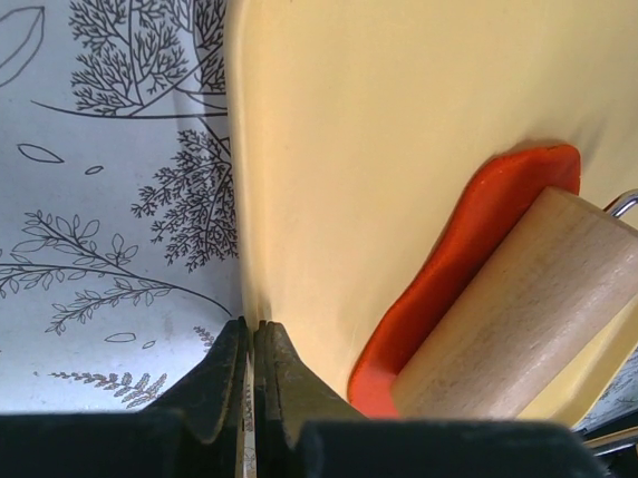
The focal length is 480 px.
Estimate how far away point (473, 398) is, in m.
0.165
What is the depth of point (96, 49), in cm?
9.2
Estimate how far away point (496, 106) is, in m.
0.135
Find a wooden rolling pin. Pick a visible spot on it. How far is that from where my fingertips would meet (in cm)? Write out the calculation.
Where the fingertips would meet: at (257, 333), depth ~ 14.9 cm
Wooden rolling pin: at (572, 264), depth ~ 14.7 cm
Ahead = object depth - fingertip depth = 14.7 - 14.9 = -0.2 cm
Right of the fingertips ~ 9.7 cm
Down from the fingertips ~ -2.1 cm
Straight-line distance = sqrt(ahead**2 + right**2 + down**2) = sqrt((-0.2)**2 + 9.7**2 + (-2.1)**2) = 9.9 cm
